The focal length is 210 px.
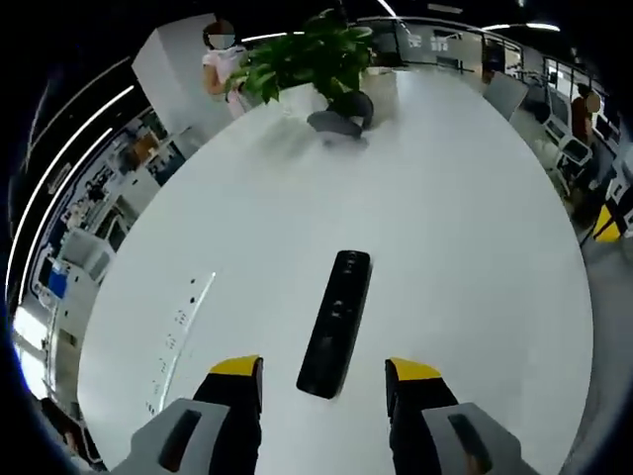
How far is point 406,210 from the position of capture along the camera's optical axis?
260mm

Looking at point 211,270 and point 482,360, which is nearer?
point 482,360

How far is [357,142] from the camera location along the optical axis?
0.38m

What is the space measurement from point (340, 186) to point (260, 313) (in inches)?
8.56

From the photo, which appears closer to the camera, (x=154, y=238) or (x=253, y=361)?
(x=253, y=361)

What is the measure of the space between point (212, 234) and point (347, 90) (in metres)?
0.42

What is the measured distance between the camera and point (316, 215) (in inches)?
11.50

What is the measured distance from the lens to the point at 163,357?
0.711 ft

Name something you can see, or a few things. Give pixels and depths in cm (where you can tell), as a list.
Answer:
- person [220,60]
- black remote control [336,322]: 19.2 cm
- white round table [445,228]: 23.1 cm
- potted green plant [312,60]

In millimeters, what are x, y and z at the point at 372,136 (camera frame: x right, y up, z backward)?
(96, 248, -386)

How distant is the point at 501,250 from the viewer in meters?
0.19

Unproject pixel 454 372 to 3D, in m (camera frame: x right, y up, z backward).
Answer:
(0.120, -0.113, -0.146)

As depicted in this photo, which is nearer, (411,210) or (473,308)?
(473,308)

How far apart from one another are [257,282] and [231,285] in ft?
0.14

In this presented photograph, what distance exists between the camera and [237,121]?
0.79m

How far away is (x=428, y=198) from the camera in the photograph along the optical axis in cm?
26.2

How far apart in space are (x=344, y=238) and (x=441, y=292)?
0.430 feet

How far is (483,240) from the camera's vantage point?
20.8 cm
